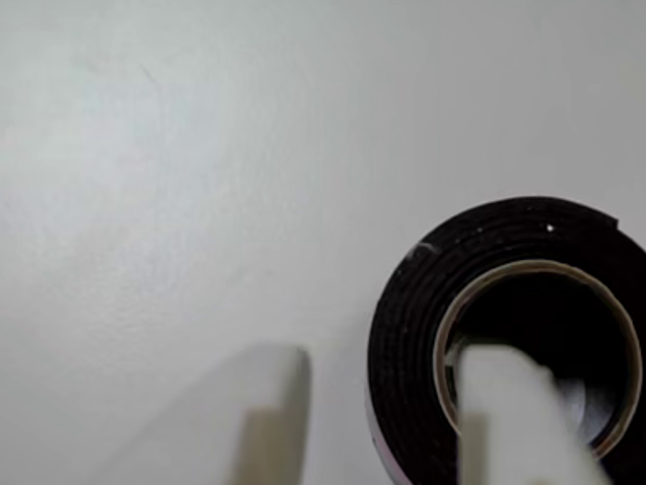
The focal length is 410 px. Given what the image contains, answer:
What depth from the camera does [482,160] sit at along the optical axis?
7.47 inches

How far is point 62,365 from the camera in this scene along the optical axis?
0.193 meters

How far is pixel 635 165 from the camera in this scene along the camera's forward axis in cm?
18.0

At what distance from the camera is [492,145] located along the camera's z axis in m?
0.191

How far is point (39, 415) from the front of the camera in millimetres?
190

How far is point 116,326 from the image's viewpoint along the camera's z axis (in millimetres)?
194

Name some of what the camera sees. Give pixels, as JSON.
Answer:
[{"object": "roll", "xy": [415, 356]}]
